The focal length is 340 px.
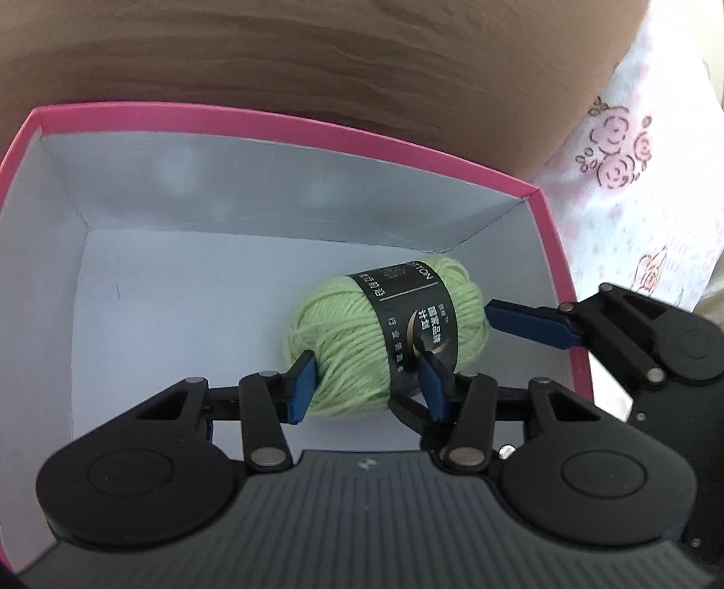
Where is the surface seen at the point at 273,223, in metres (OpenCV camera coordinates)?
(-0.056, -0.034, 0.199)

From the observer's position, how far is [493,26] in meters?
0.118

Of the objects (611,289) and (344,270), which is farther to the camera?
(344,270)

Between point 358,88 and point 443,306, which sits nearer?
point 358,88

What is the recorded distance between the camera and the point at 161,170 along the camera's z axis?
0.134 m

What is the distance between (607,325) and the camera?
0.125m

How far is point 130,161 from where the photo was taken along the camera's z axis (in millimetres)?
122

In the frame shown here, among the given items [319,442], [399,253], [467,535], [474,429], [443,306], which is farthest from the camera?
[399,253]

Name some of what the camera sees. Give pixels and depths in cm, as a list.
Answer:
- pink box (289, 123): 12.7 cm
- light green yarn ball (343, 326): 13.7 cm

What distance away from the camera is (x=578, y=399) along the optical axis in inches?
2.96

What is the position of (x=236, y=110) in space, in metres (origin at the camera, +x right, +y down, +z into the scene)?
(-0.051, -0.067, 0.115)

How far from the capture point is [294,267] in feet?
0.714

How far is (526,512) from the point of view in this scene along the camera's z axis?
42 mm

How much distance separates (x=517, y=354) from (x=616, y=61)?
0.226m

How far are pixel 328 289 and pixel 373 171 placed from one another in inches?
2.50

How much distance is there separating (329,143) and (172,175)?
0.078m

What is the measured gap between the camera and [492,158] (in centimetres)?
19.3

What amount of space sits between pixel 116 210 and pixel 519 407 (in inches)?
8.58
